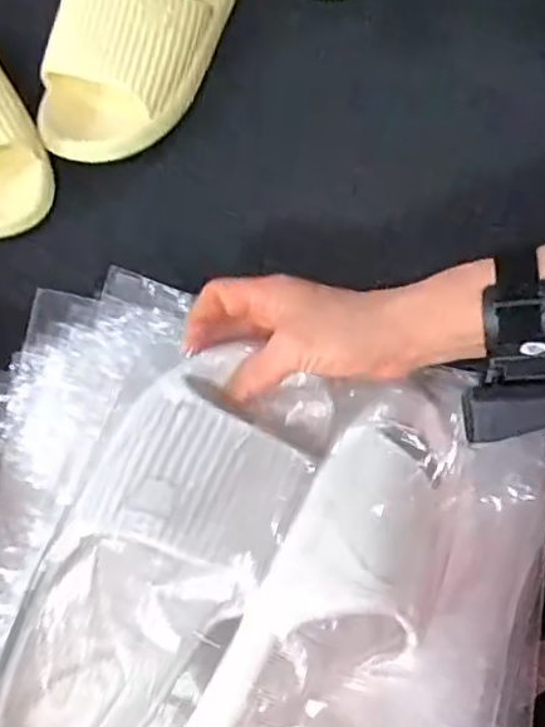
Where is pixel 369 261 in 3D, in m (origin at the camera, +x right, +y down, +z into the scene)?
(0.140, -0.141, 1.070)

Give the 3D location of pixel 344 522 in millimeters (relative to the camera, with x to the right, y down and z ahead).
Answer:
(35, 77, 349)

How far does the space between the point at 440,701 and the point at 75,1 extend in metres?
0.560

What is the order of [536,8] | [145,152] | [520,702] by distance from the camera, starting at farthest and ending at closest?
[536,8] → [145,152] → [520,702]

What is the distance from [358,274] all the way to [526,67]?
328 mm

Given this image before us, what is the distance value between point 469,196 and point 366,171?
5.74 inches

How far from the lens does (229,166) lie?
698 mm

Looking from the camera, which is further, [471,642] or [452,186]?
[452,186]

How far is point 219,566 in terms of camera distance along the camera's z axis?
356 millimetres

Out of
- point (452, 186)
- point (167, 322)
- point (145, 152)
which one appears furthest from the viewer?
point (452, 186)

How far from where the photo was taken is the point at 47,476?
464 mm

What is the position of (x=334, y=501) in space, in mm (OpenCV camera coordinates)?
(30, 68, 356)

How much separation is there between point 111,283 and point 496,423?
25.1 cm

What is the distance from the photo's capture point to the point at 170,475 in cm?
37.4

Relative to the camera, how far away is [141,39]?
0.606 m

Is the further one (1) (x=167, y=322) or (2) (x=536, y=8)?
(2) (x=536, y=8)

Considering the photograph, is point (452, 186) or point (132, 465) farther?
point (452, 186)

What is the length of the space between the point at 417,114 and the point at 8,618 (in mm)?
773

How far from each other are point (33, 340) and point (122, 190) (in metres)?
0.205

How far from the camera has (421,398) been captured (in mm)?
399

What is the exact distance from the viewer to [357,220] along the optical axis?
1.050m

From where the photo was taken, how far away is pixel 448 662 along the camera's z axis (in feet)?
1.348

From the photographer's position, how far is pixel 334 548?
13.52 inches
